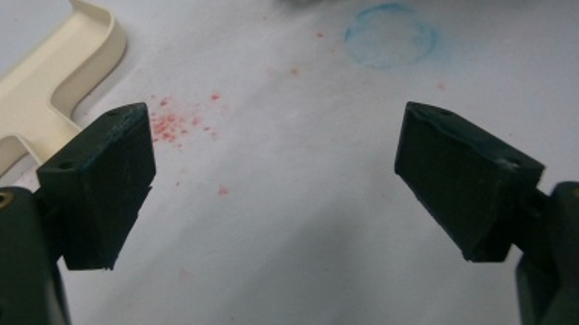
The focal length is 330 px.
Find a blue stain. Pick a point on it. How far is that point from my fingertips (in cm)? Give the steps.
Where the fingertips would meet: at (273, 129), depth ~ 10.8 cm
Blue stain: at (390, 38), depth ~ 17.2 cm
Ahead = object depth - fingertip depth = 17.2 - 10.8 = 6.4 cm
Right of the fingertips ~ 6.5 cm
Down from the fingertips ~ -5.1 cm
Total distance = sqrt(ahead**2 + right**2 + down**2) = sqrt(6.4**2 + 6.5**2 + (-5.1)**2) = 10.5 cm
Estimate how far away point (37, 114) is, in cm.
21.8
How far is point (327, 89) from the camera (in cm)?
16.5
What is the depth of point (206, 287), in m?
0.13
